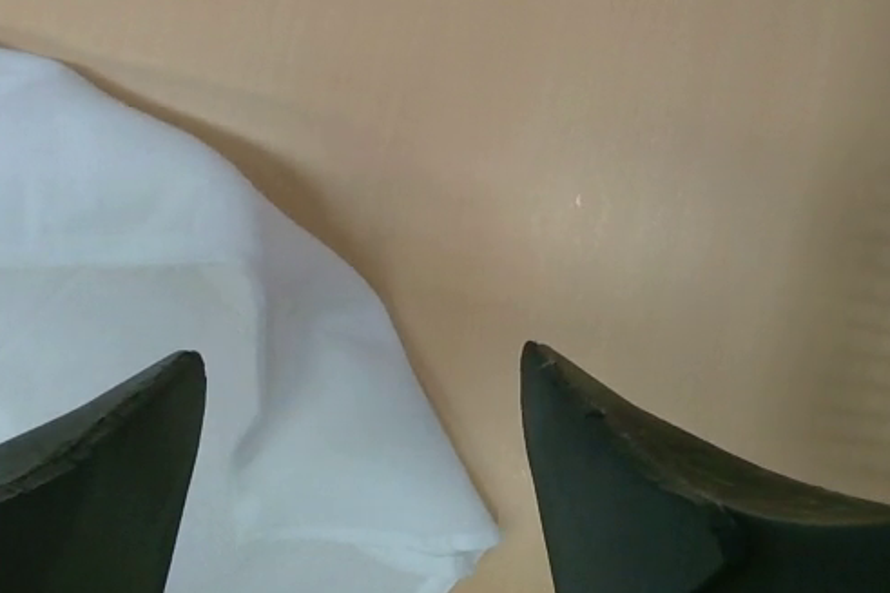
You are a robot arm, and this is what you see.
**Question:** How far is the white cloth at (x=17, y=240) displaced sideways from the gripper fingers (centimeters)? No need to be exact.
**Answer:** left: 13 centimeters

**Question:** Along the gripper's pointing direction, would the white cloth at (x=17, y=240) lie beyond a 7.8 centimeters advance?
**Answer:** yes

